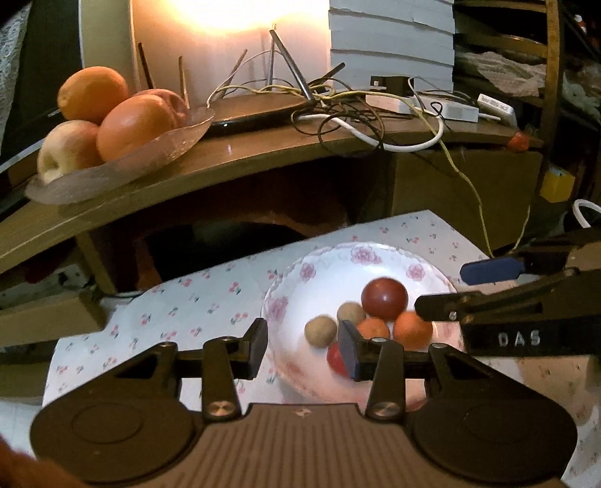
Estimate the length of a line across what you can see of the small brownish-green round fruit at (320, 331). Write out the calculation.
Real size ≈ 2.8 cm
Endpoints: (320, 315), (320, 348)
Size in pixels = 348 - 315 = 33 px
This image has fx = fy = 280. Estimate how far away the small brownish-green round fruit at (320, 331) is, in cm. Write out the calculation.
Depth = focal length * real size / size in pixels = 280 * 2.8 / 33 = 23.8 cm
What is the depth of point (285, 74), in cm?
54.9
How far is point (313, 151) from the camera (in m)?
0.284
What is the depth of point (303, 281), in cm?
28.2
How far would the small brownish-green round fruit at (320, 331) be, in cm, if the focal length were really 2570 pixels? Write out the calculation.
Depth = focal length * real size / size in pixels = 2570 * 2.8 / 33 = 218.1 cm
